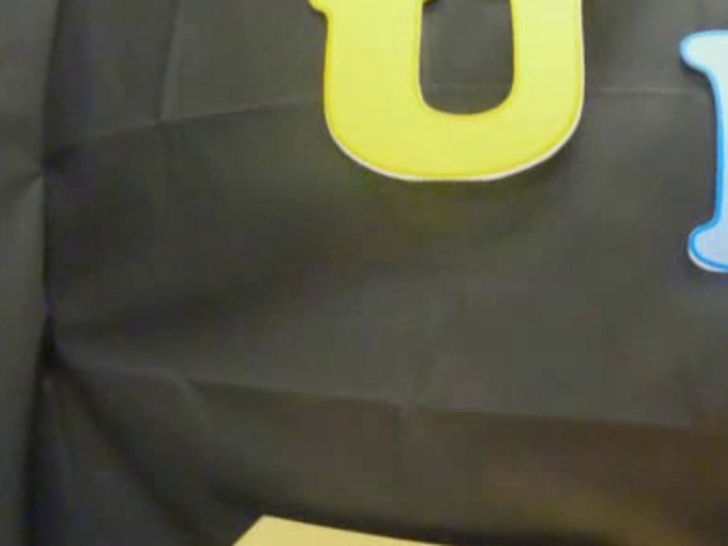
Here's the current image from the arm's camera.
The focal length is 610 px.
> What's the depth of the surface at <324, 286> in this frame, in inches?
29.3 inches
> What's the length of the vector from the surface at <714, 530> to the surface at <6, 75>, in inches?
52.0 inches
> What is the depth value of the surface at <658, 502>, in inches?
22.3 inches
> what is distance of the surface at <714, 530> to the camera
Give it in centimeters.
53.6 centimeters
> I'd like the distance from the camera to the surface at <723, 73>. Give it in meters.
0.571 meters
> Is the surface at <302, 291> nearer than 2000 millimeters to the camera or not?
yep
